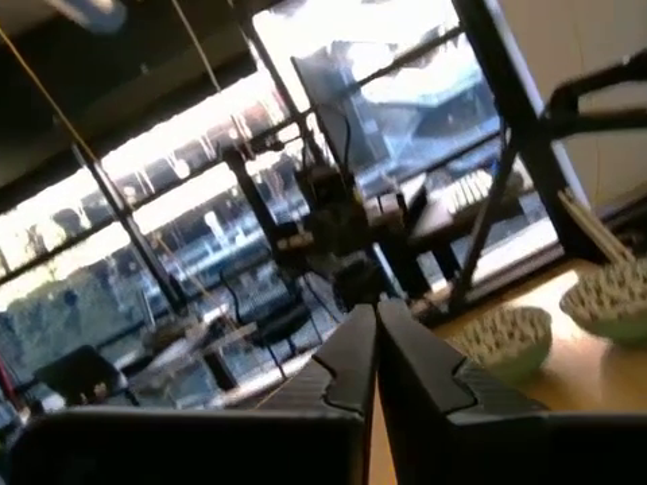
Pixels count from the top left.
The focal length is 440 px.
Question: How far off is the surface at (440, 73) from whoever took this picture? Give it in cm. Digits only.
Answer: 303.5

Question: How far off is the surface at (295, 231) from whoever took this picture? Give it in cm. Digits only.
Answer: 60.3

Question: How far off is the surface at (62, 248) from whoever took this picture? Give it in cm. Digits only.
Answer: 318.0

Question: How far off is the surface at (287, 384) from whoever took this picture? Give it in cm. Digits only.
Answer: 6.5

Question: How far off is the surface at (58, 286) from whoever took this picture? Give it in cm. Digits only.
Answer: 321.8

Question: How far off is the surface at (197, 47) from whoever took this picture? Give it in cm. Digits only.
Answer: 283.0

